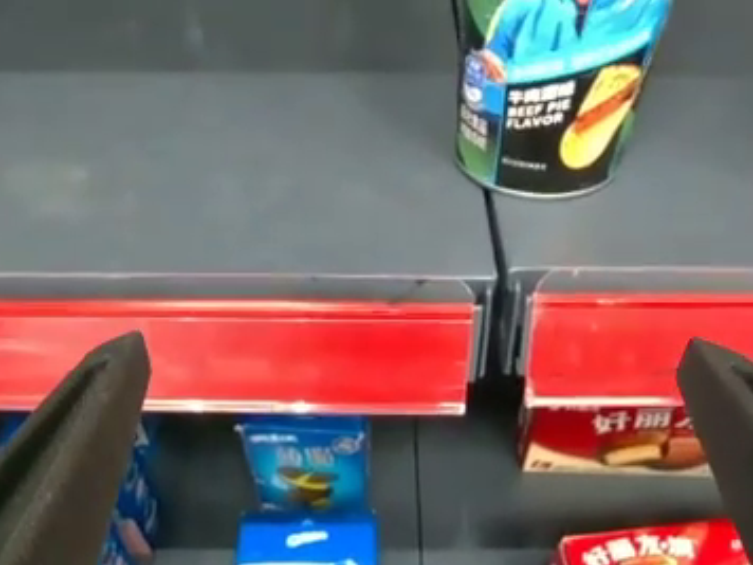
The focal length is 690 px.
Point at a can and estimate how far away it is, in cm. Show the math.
Position in the image: (557, 49)
Edges: (460, 97), (637, 97)
Size in the image = 637 - 460 = 177 px
True size ≈ 6.1 cm
Distance from the camera = focal length * true size / size in the image = 690 * 6.1 / 177 = 23.8 cm
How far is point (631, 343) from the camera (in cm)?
23.7
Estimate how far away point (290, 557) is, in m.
0.473
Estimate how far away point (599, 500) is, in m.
0.655
